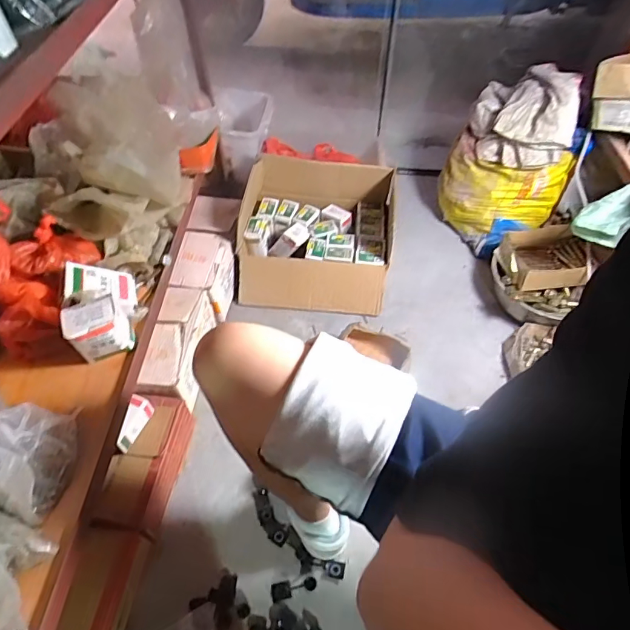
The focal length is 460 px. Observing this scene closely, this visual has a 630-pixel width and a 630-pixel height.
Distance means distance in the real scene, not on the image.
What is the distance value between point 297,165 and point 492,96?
520 millimetres

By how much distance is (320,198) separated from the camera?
4.202 feet

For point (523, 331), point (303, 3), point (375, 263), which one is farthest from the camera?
point (303, 3)

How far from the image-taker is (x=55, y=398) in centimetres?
67.7

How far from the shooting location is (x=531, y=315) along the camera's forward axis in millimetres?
1046

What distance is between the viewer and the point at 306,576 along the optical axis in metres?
0.787

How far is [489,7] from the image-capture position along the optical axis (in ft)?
4.873

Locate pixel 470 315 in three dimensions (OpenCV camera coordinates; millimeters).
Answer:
(379, 2, 1114)

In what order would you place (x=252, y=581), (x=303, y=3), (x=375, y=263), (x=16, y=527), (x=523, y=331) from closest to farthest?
1. (x=16, y=527)
2. (x=252, y=581)
3. (x=523, y=331)
4. (x=375, y=263)
5. (x=303, y=3)

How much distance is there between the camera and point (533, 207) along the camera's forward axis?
1.150 m

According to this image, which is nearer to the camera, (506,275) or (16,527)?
(16,527)

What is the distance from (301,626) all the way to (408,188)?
116.8 centimetres

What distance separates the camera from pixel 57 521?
0.561 m

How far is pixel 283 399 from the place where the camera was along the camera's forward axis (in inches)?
18.70

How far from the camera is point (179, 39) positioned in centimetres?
91.9

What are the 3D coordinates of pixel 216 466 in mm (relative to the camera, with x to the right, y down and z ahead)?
(-198, 304, 918)

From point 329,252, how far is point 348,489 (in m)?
0.759

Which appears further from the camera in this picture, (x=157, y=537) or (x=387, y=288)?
(x=387, y=288)

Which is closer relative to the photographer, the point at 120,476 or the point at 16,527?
the point at 16,527

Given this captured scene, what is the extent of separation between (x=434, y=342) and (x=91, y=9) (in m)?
0.930

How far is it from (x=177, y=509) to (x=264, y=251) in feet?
2.237

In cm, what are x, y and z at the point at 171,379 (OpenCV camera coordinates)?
(-28.2, 12.7, 90.0)

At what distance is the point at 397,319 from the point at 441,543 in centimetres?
91.4
